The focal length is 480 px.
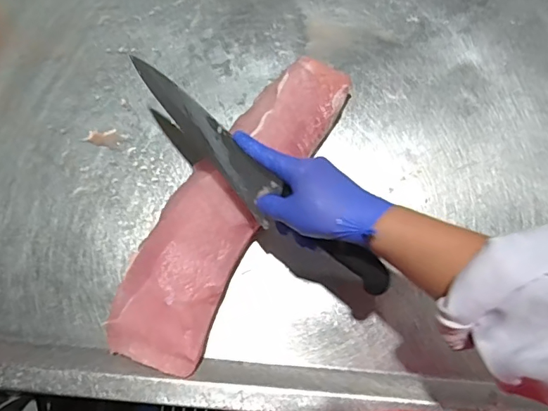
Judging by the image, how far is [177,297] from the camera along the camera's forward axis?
51.3 cm

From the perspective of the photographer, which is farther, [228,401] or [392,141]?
[392,141]

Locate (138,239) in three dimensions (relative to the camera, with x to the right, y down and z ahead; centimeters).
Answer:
(-16.2, 4.1, 57.4)

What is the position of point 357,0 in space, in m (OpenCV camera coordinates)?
(0.113, -0.277, 0.647)

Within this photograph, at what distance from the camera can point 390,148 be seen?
1.972ft

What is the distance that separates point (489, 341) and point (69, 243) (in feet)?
1.53

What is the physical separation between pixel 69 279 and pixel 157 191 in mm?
146

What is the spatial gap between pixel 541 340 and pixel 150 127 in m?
0.48

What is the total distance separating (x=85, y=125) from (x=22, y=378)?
0.31 metres

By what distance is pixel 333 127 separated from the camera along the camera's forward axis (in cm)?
58.7

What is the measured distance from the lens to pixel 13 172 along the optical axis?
59.7 cm

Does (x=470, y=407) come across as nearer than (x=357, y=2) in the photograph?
Yes

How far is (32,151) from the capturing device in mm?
606

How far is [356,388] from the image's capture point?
0.52 metres

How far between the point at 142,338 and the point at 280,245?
18.3 centimetres

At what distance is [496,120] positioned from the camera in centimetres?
61.3

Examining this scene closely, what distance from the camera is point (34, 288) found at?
0.56 m

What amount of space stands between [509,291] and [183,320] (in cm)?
32.1

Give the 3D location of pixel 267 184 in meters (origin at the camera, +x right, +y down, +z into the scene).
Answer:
(-0.006, -0.022, 0.488)

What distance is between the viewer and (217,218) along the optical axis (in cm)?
53.5

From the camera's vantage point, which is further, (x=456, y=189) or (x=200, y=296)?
(x=456, y=189)
